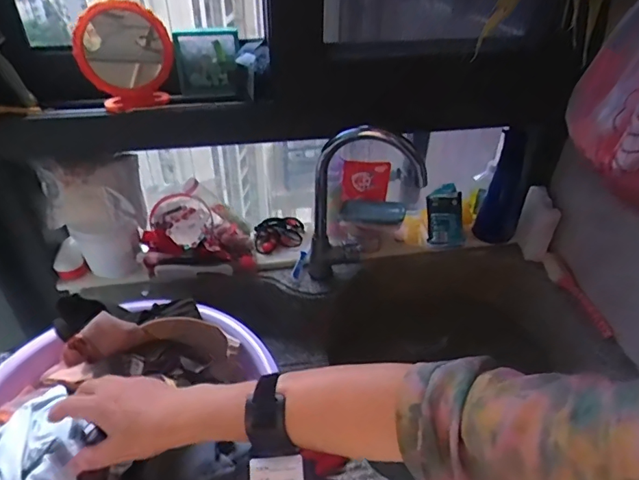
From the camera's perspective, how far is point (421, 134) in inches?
42.02

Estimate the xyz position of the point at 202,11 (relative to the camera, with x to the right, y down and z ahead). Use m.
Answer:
(-0.245, -0.478, 1.013)

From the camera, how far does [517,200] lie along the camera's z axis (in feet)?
3.551

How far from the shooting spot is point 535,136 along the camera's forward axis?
0.995 metres

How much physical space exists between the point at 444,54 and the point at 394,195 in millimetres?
558

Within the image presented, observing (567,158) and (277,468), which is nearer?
(277,468)

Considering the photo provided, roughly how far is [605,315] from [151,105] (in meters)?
0.904

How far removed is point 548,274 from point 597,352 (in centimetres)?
18.7

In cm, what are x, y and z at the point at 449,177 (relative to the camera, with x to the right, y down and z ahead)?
(32.7, -15.6, 121.7)

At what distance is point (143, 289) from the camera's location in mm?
1002

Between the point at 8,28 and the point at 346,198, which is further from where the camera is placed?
the point at 346,198

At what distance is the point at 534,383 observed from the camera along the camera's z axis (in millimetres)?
329

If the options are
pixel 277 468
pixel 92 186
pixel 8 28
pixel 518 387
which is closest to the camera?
pixel 518 387

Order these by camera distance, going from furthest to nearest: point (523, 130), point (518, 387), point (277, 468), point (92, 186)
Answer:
point (523, 130) → point (92, 186) → point (277, 468) → point (518, 387)

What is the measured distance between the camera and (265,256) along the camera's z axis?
105.6 cm

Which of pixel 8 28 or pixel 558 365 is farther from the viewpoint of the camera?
pixel 558 365

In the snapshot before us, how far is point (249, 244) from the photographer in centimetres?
104.4

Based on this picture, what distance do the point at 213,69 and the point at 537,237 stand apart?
75.3 centimetres

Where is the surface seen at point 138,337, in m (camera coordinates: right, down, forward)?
(-0.246, 0.131, 0.655)

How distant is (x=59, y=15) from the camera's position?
1012 millimetres

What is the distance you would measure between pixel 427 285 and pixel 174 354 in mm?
640

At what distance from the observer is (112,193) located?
0.906 m

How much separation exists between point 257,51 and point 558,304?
79.7 centimetres
